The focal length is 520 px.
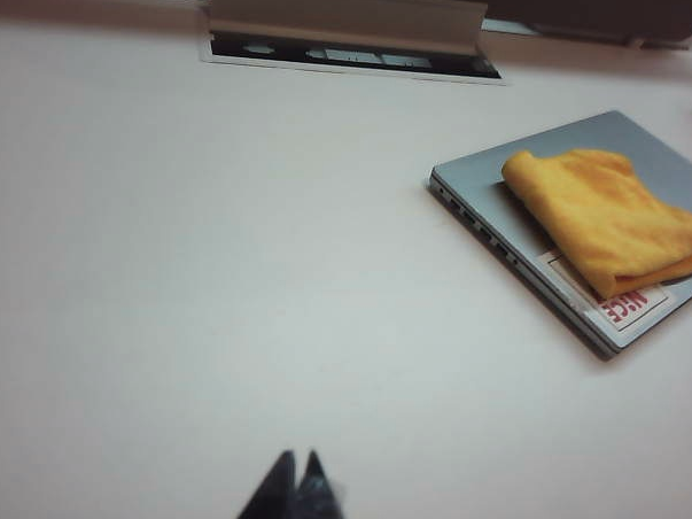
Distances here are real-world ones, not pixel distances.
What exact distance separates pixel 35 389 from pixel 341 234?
244 millimetres

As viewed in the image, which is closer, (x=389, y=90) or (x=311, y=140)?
(x=311, y=140)

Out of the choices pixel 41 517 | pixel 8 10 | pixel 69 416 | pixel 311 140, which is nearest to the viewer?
pixel 41 517

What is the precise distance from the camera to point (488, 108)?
2.105ft

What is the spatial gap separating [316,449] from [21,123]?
37.6cm

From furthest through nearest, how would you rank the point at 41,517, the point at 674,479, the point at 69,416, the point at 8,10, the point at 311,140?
the point at 8,10
the point at 311,140
the point at 674,479
the point at 69,416
the point at 41,517

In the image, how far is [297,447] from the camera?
31.3 cm

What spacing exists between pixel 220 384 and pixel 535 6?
2.391 ft

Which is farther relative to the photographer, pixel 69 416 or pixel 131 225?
pixel 131 225

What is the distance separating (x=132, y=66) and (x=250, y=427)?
41.5 cm

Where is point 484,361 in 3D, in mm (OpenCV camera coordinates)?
(102, 75, 383)

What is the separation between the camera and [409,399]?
349 mm

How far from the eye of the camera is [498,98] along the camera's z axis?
26.13 inches

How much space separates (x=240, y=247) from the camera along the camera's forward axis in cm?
40.9

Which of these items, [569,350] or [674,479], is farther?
[569,350]

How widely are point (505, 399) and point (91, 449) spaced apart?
0.864 feet

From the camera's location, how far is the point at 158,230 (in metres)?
0.405

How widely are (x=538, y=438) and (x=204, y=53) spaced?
0.516m

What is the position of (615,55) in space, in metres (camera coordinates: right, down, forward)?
(0.435, -0.329, 0.843)

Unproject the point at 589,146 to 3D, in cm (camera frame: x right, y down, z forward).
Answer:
(27.2, -12.6, 58.4)

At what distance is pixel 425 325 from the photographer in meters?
0.394

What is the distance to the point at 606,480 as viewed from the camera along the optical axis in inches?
13.33

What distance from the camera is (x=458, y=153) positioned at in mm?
561
